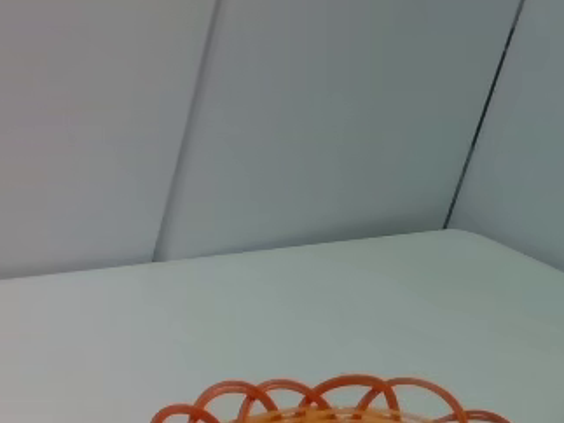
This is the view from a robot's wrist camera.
For this image, determine the depth of the spot at 170,355. 50.9cm from the camera.
Estimate how far from the lens the spot at 93,133 is. Its depth is about 55.5cm.
distance camera the spot at 344,205 78.6cm, roughly.
How far does the spot at 208,91 lie from the point of view of this shot? Maybe 61.2cm.
does the spot at 58,170 exceed 32cm in distance from the camera
(yes/no) yes
Check: the spot at 149,324 nearer than 130cm to camera? (yes/no) yes
